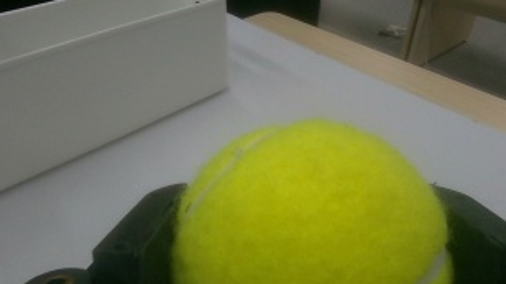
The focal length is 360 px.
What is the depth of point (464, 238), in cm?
8.0
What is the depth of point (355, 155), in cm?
7.6
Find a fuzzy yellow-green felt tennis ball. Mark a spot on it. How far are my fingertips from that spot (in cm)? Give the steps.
Where the fingertips would meet: at (300, 202), depth ≈ 11.2 cm
Fuzzy yellow-green felt tennis ball: at (312, 265), depth ≈ 7.0 cm
Ahead = object depth - fingertip depth = 7.0 - 11.2 = -4.2 cm
Right of the fingertips ≈ -0.1 cm
Down from the fingertips ≈ 1.0 cm
Distance = √(ahead² + right² + down²) = √((-4.2)² + (-0.1)² + 1.0²) = 4.3 cm
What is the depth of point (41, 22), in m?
0.306
